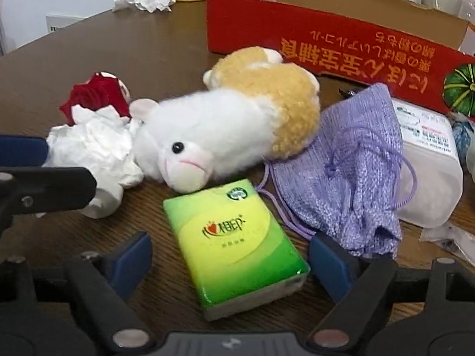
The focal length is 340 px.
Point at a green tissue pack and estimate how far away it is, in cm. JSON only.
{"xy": [232, 239], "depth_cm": 15.3}
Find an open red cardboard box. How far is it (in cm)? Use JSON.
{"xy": [347, 47], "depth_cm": 30.4}
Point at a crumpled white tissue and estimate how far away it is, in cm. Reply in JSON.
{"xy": [94, 148], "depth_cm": 18.9}
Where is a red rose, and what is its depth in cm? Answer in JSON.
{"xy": [94, 98], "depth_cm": 22.1}
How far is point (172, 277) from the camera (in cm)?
15.9
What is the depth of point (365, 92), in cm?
21.2
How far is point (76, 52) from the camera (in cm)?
38.9
